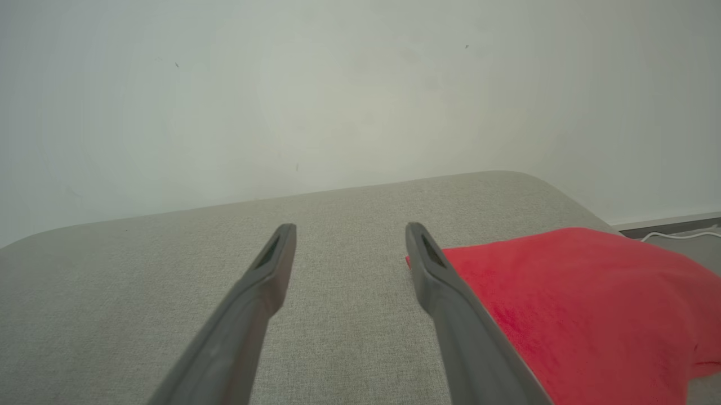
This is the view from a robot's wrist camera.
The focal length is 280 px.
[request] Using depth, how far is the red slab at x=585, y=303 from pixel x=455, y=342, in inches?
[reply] Close to 7.7 in.
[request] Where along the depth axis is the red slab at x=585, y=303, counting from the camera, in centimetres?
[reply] 19.5 cm or so.
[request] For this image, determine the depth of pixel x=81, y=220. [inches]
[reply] It's 25.7 in away.
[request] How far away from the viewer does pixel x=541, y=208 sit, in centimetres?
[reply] It's 36.3 cm away.
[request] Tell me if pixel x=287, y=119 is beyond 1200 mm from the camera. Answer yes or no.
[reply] no
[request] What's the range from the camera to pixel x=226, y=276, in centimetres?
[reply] I'd estimate 29.6 cm.
